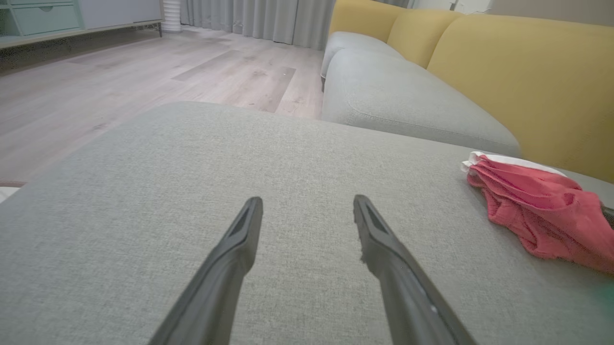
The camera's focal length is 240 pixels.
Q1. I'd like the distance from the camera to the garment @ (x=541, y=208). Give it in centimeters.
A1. 22.9 cm.

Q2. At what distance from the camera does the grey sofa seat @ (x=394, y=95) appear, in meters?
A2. 0.708 m.

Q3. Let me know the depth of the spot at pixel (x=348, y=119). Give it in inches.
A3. 25.9 in.

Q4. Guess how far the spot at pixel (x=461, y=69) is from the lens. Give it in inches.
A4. 43.6 in.

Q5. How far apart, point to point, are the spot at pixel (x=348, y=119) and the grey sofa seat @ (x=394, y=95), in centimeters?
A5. 18.1 cm.

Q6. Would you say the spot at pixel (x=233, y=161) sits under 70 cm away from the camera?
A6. Yep.

